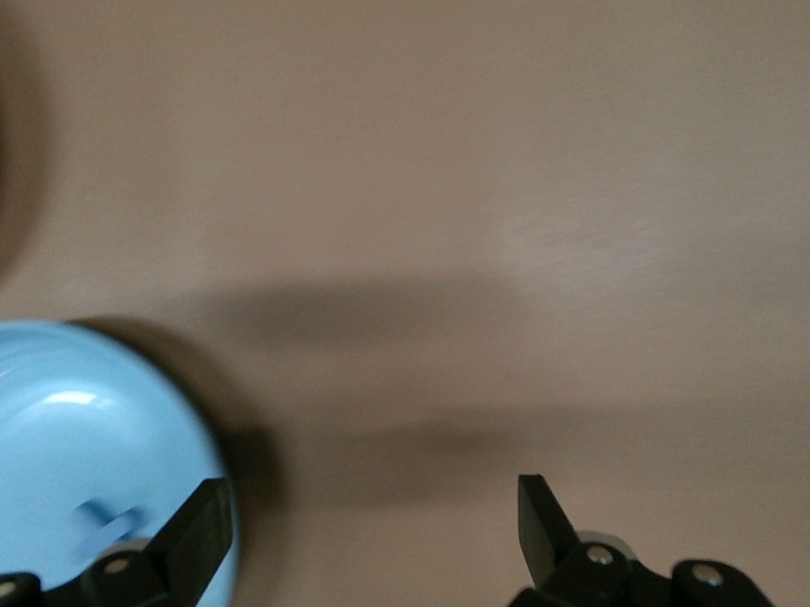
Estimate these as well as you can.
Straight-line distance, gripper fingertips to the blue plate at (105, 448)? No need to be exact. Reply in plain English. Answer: It's 16 centimetres.
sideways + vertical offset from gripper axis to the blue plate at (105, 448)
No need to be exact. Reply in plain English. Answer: Shift 14 centimetres to the left and 2 centimetres down.
